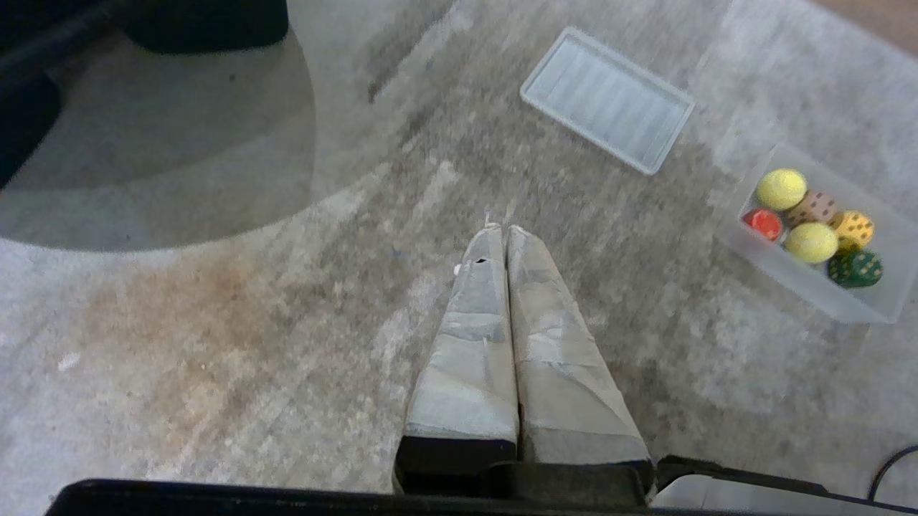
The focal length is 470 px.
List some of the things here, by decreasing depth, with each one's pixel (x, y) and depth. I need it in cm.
clear plastic container: [583, 84]; 82.0 cm
yellow ball: [780, 189]; 73.3 cm
clear plastic container: [896, 239]; 73.0 cm
brown die: [815, 206]; 73.0 cm
yellow die: [854, 229]; 72.5 cm
yellow ball: [811, 243]; 71.1 cm
green die: [861, 268]; 70.8 cm

